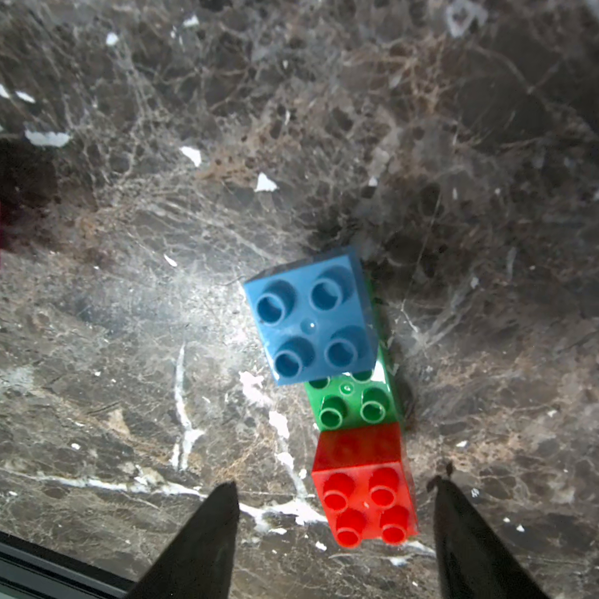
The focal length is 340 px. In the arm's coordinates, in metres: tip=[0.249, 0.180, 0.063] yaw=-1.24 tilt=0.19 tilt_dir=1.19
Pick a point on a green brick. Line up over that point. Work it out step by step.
Green brick: at (353, 405)
Going straight down, the gripper lands at: (344, 422)
Error right in the picture ≈ 0.003 m
Error up in the picture ≈ 0.005 m
Picture right, in the arm's axes = (cos(yaw), sin(yaw)) = (cos(-1.24), sin(-1.24)) = (0.325, -0.946)
Picture up, in the arm's axes = (-sin(yaw), cos(yaw)) = (0.946, 0.325)
Move = error right * picture right + error up * picture up = 0.003 * (0.325, -0.946) + 0.005 * (0.946, 0.325) = (0.006, -0.001) m
Target = tip + move = (0.249, 0.180) + (0.006, -0.001) = (0.255, 0.179) m
Distance to move = sqrt(0.006^2 + (-0.001)^2) = 0.006 m
Already lined up (within 0.02 m)? 0.006 < 0.02, so yes
